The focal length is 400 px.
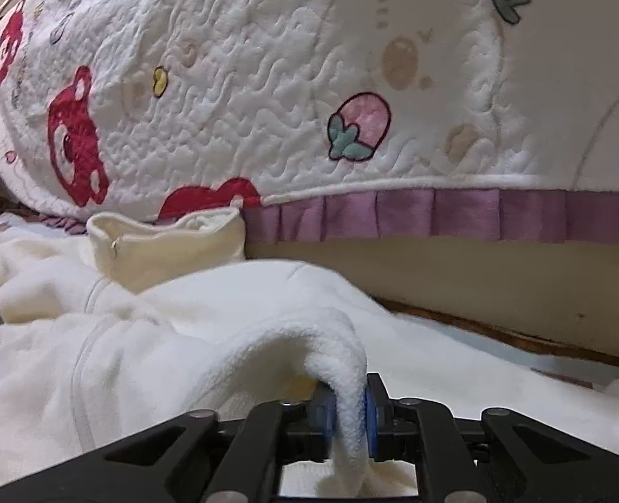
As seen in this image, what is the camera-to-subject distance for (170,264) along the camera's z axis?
44.4cm

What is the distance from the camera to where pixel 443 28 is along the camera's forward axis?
0.312m

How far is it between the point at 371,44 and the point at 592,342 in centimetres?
37.7

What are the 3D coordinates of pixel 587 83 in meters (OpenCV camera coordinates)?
(0.224, -0.148, 0.259)

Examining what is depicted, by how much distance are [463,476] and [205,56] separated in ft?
1.630

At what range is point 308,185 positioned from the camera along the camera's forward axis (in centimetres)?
43.4

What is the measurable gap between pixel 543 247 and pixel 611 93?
0.516ft

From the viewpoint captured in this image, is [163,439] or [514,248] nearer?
[163,439]

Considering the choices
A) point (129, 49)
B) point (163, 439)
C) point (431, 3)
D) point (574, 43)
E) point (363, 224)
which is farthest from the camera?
point (129, 49)

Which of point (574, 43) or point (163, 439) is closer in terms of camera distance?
point (163, 439)

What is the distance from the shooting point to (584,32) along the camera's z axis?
24.6 centimetres

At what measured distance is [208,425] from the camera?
0.084 metres

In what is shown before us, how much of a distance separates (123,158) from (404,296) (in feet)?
1.492

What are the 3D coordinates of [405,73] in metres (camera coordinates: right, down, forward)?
(0.085, -0.167, 0.345)

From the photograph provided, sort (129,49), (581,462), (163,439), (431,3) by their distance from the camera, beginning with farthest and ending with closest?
(129,49), (431,3), (163,439), (581,462)

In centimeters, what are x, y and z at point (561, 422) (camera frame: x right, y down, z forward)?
(18.6, 12.4, 24.0)

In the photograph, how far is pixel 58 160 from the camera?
2.188ft

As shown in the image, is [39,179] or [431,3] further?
[39,179]

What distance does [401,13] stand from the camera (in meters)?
0.325

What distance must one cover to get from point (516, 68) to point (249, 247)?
1.205 feet

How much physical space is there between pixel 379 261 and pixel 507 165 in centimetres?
16.9

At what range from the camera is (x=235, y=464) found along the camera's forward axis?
6.7 cm

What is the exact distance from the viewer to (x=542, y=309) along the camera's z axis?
0.361 meters
